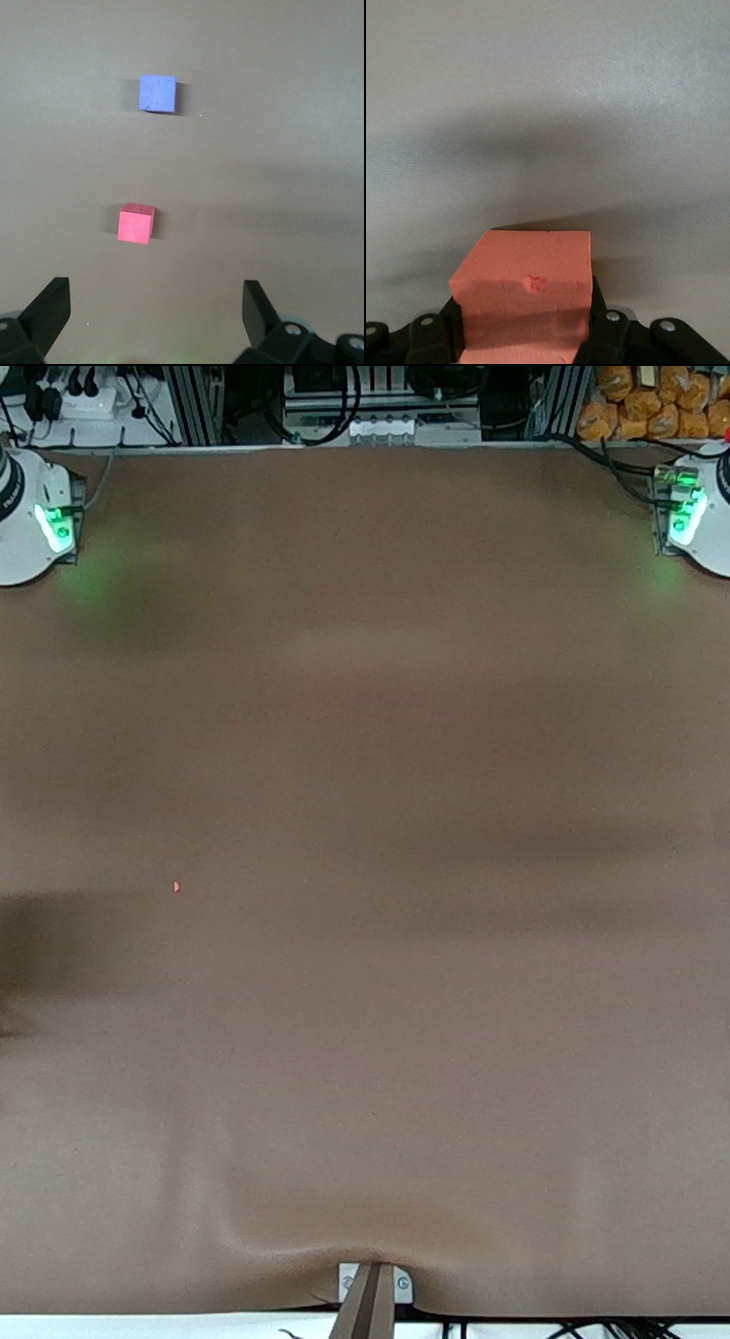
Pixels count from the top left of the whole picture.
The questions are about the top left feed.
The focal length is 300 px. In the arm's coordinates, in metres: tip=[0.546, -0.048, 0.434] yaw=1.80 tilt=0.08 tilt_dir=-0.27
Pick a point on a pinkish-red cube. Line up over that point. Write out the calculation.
Pinkish-red cube: pixel (135, 223)
Spot straight below the gripper: (179, 181)
Gap right in the image ≈ -0.082 m
Gap up in the image ≈ -0.071 m
Image right, in the arm's axes = (cos(yaw), sin(yaw)) = (cos(1.80), sin(1.80)) = (-0.227, 0.974)
Image up, in the arm's axes = (-sin(yaw), cos(yaw)) = (-0.974, -0.227)
Move = gap right × image right + gap up × image up = -0.082 × (-0.227, 0.974) + (-0.071) × (-0.974, -0.227) = (0.088, -0.064) m
Target = tip + move = (0.546, -0.048) + (0.088, -0.064) = (0.634, -0.112) m
Length of the move = √(0.088² + (-0.064)²) = 0.109 m
Lined up to begin with (within 0.02 m)? 0.109 ≥ 0.02, so no
